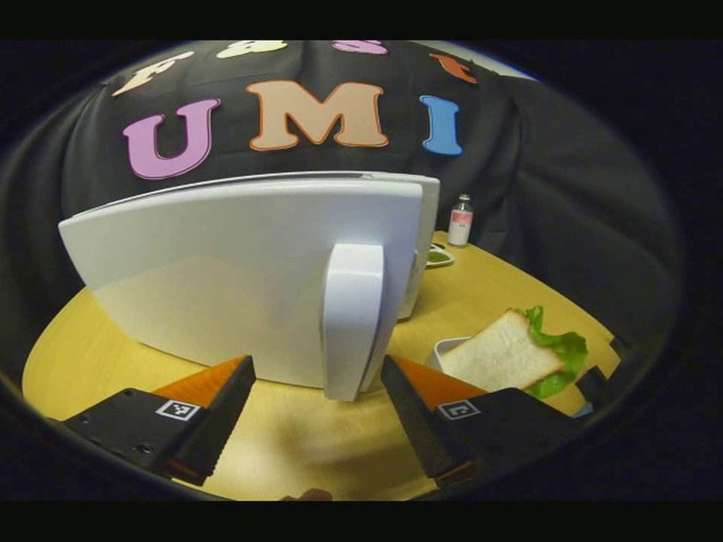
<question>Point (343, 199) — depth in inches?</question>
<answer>4.1 inches</answer>
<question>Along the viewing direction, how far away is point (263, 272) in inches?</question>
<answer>5.1 inches</answer>
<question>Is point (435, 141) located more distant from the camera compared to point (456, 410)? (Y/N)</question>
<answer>Y</answer>
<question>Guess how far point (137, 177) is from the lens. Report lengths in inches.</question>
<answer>15.1 inches</answer>
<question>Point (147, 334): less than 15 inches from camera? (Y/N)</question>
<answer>Y</answer>
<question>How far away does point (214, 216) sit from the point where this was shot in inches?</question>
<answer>4.2 inches</answer>
